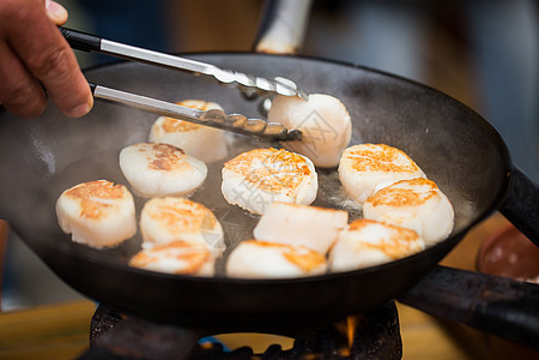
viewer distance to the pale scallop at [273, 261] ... 40.0 cm.
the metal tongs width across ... 3.2 cm.
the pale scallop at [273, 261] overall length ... 4.7 cm.
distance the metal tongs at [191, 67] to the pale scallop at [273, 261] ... 13.6 cm.
